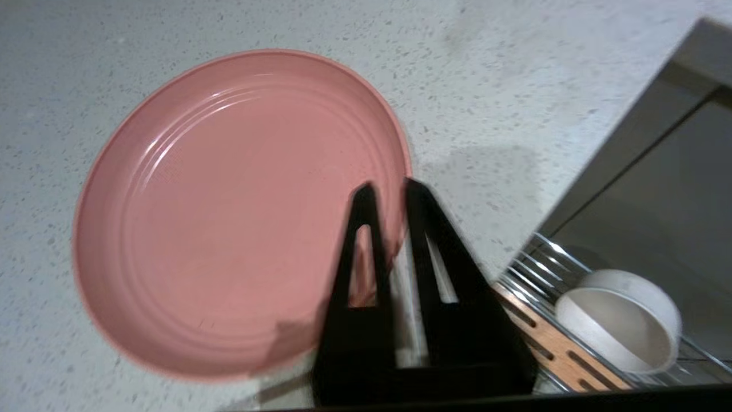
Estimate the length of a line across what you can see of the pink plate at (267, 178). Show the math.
True span ~ 19.1 cm
Opposite edges: (118, 347), (358, 75)
Span in the image = sqrt((358 - 118)**2 + (347 - 75)**2) = 363 px
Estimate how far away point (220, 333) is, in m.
0.20
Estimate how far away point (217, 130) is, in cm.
24.5
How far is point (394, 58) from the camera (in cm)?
24.7
